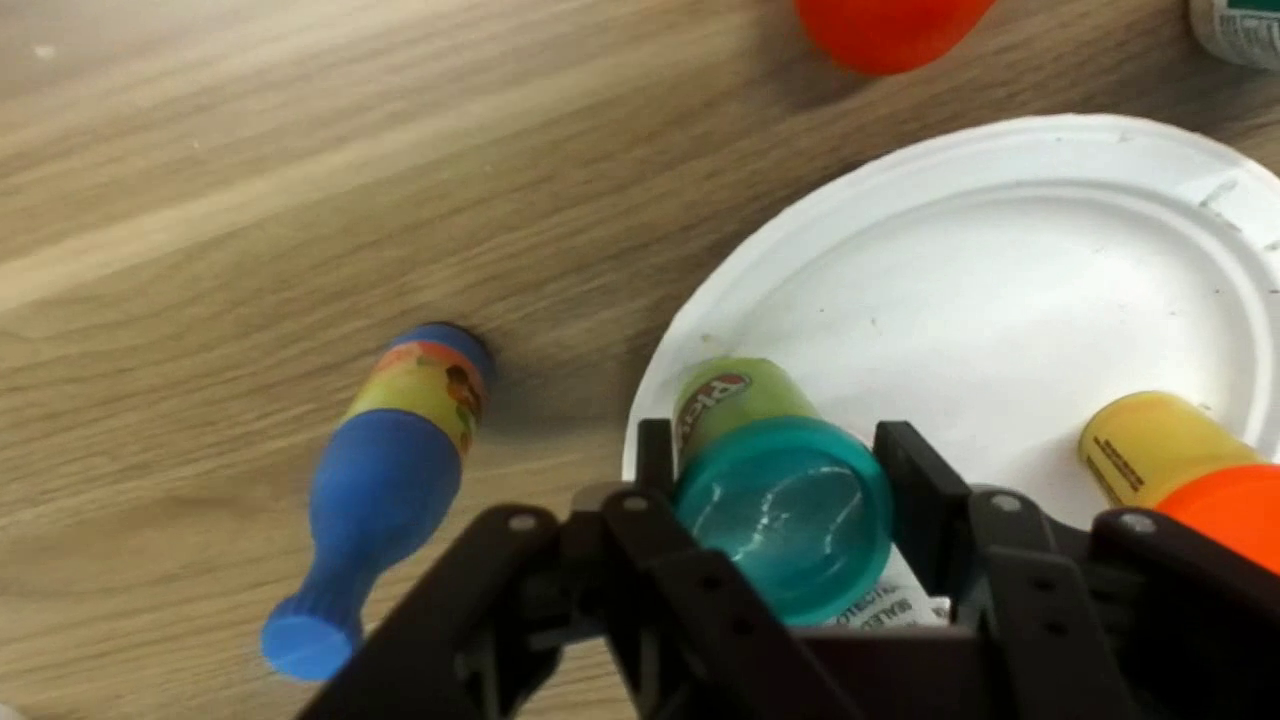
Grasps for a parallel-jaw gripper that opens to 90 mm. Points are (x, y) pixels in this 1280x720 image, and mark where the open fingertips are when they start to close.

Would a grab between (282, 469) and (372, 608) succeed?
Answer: Yes

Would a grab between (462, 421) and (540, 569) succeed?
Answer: No

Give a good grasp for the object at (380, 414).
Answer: [[208, 524], [502, 511]]

